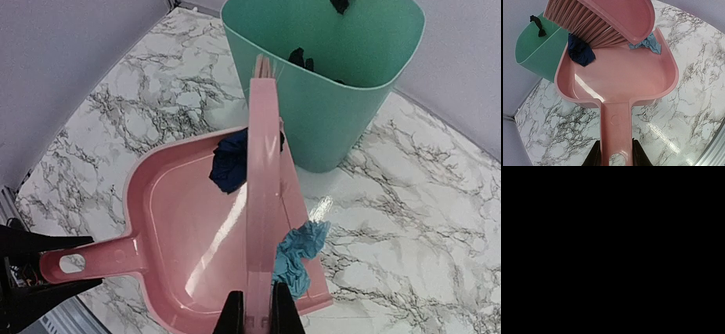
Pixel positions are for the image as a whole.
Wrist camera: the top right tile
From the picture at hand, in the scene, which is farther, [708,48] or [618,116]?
[708,48]

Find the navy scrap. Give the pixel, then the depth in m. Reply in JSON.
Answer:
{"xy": [581, 52], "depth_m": 0.150}

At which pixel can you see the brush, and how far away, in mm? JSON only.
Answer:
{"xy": [617, 16], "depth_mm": 109}

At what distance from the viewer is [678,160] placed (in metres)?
0.269

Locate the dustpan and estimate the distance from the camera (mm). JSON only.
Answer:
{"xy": [620, 79], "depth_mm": 145}

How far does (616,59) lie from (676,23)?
1.601ft

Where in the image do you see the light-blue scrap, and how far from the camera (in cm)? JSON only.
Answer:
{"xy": [649, 43], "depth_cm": 15.0}

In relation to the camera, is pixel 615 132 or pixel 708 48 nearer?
pixel 615 132

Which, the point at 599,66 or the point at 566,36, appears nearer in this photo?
the point at 599,66

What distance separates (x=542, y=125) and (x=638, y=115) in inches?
16.23

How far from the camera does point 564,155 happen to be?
35.7 centimetres

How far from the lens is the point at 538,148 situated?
390mm

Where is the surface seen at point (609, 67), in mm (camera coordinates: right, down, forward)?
(-8, -24, 151)

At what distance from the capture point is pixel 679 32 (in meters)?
0.431

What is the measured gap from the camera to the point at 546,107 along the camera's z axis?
0.454m

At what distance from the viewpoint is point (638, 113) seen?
1.170 feet

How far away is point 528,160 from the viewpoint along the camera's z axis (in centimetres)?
37.8

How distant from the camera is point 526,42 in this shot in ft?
0.984

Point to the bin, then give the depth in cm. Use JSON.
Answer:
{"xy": [537, 52], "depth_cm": 19.8}

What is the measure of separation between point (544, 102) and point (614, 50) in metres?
0.469

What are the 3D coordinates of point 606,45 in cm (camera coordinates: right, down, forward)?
(-1.4, -5.6, 15.8)

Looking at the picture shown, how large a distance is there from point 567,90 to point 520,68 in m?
0.495
